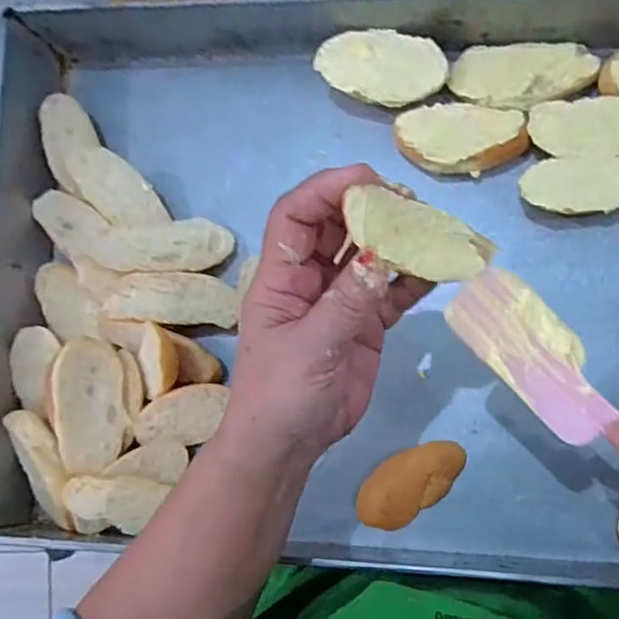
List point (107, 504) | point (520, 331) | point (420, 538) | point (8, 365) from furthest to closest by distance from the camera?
point (8, 365), point (107, 504), point (420, 538), point (520, 331)

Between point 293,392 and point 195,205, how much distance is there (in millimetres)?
252

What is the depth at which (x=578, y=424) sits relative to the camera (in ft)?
0.82

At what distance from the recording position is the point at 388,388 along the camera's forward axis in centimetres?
41.8

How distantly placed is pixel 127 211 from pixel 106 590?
10.58 inches

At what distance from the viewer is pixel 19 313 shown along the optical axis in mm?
478

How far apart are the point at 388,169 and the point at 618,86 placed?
161 millimetres

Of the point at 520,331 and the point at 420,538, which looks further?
the point at 420,538

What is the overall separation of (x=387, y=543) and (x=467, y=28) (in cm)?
35.0

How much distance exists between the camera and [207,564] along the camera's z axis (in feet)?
0.94

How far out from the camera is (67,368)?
0.43m

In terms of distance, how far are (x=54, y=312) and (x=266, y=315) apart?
26.5 centimetres

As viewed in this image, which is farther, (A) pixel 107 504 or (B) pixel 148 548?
(A) pixel 107 504

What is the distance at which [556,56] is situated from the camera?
0.41 m

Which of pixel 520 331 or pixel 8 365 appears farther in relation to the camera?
pixel 8 365

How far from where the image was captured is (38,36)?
51.8 cm

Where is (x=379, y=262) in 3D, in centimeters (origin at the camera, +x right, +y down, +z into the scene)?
(3.2, -1.8, 26.0)

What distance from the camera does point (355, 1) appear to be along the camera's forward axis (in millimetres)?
441

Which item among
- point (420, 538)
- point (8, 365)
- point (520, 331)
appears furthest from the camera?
point (8, 365)

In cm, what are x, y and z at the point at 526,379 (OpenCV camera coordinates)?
(10.3, 3.3, 26.2)

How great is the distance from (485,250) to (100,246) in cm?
28.6

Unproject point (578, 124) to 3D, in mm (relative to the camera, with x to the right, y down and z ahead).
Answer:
(179, -118, 388)

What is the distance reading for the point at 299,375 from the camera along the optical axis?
264 mm
